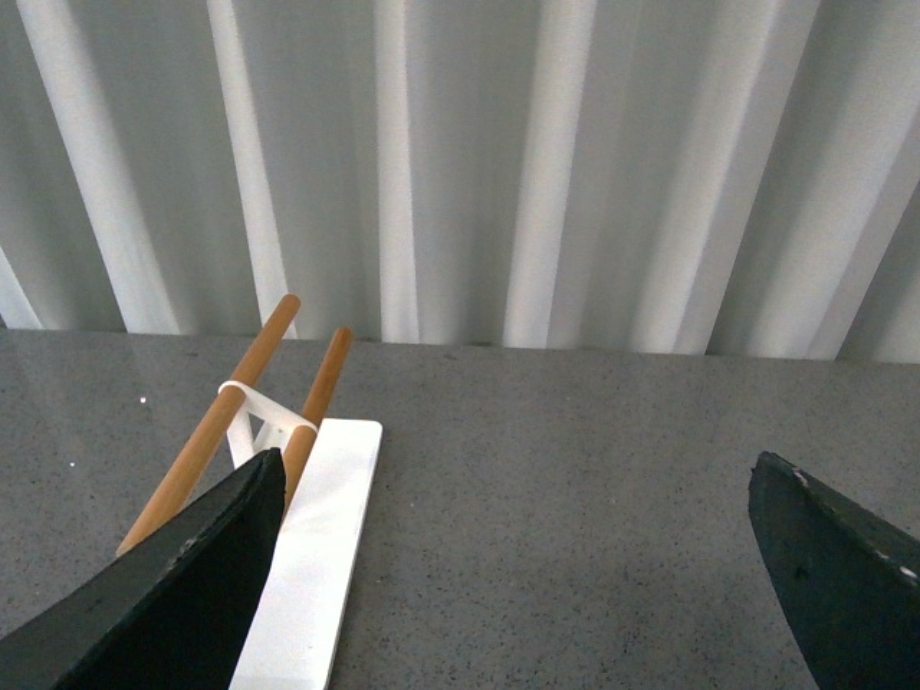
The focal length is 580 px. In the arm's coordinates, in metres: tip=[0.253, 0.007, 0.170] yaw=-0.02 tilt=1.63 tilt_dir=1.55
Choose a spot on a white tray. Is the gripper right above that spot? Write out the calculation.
White tray: pixel (316, 561)
Going straight down, the gripper lands: below the image
Error right in the image ≈ -0.101 m
Error up in the image ≈ 0.213 m
Image right, in the arm's axes = (cos(yaw), sin(yaw)) = (cos(-0.02), sin(-0.02)) = (1.000, -0.020)
Image up, in the arm's axes = (-sin(yaw), cos(yaw)) = (0.020, 1.000)
Move = error right × image right + error up × image up = -0.101 × (1.000, -0.020) + 0.213 × (0.020, 1.000) = (-0.097, 0.215) m
Target = tip + move = (0.253, 0.007) + (-0.097, 0.215) = (0.156, 0.222) m
Distance to move = √((-0.097)² + 0.215²) = 0.236 m
Lined up (within 0.02 m)? 0.236 ≥ 0.02, so no
